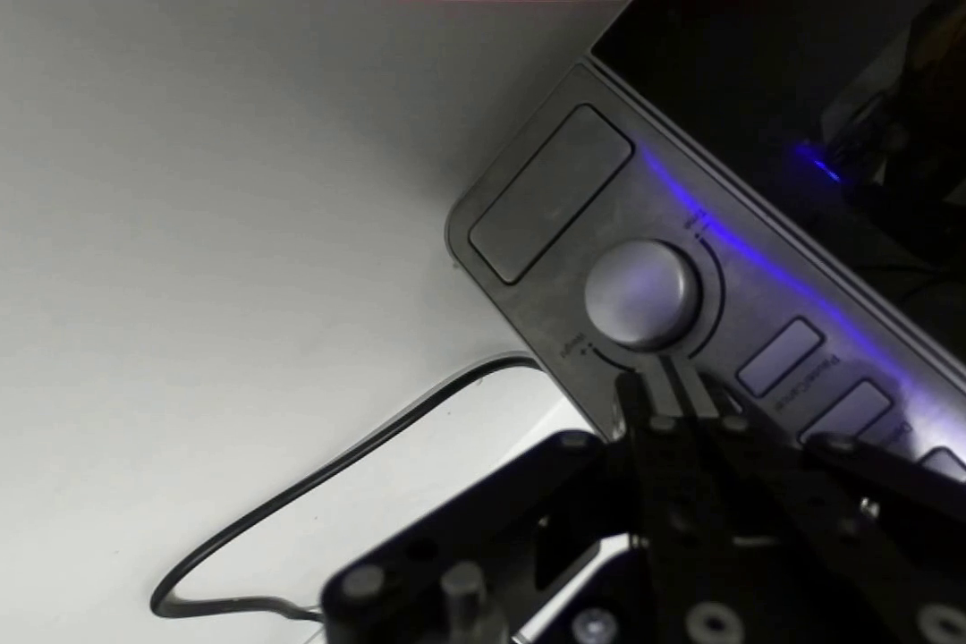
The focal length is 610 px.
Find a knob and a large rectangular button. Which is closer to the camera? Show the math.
Knob: at (641, 292), depth: about 17.0 cm
Large rectangular button: at (553, 193), depth: about 19.6 cm
Depths: 17.0 < 19.6
Closer: knob
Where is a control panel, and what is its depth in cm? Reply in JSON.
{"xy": [615, 206], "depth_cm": 18.6}
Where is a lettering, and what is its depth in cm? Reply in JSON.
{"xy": [809, 380], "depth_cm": 15.7}
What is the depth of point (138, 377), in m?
0.197
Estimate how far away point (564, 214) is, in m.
0.193
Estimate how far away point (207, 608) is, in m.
0.365
